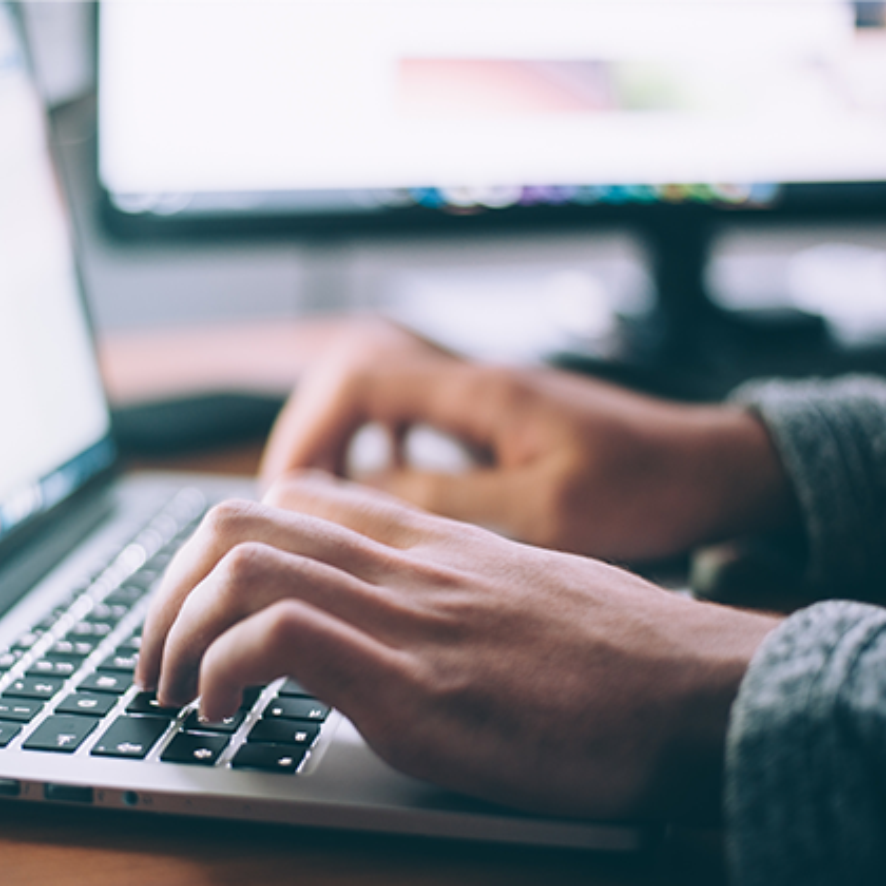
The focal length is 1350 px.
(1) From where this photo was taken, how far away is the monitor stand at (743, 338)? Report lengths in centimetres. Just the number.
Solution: 68.5
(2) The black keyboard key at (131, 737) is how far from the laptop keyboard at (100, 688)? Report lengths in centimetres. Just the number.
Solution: 2.7
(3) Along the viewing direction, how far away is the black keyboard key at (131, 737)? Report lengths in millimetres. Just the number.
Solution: 340
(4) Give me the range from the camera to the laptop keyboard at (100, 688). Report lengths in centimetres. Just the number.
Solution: 36.3
